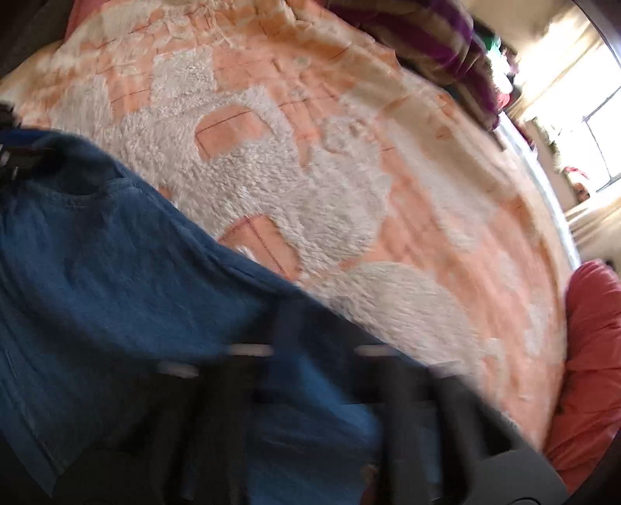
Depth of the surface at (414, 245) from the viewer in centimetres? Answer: 17.7
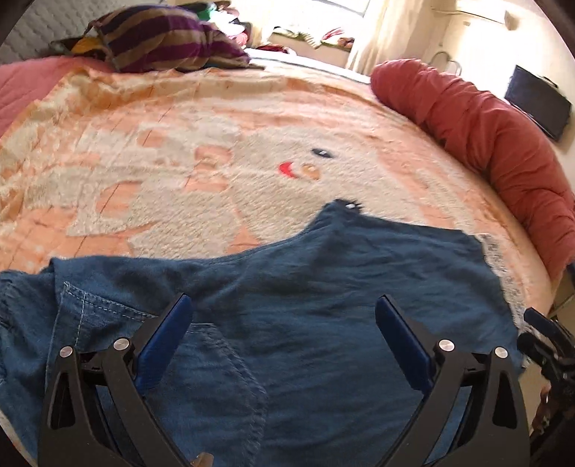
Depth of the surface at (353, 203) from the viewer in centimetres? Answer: 24.3
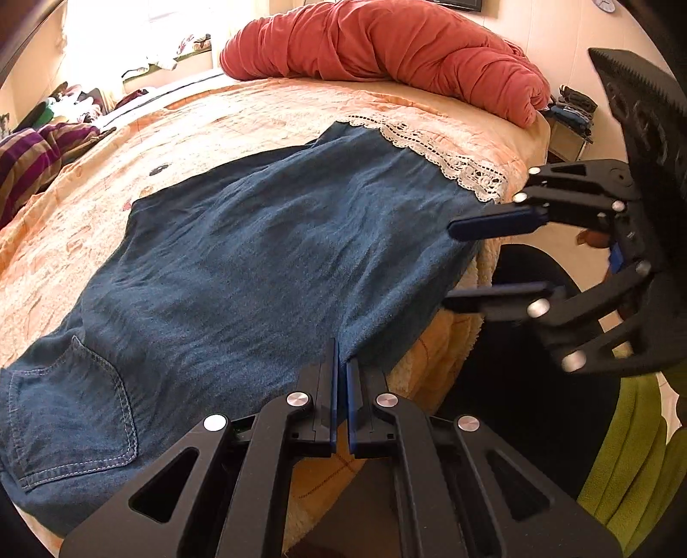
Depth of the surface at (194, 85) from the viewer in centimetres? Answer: 79.4
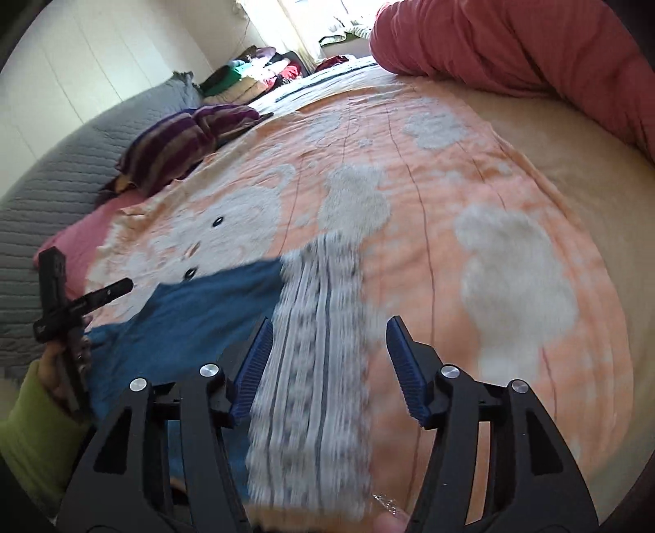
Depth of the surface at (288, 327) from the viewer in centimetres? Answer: 17.4
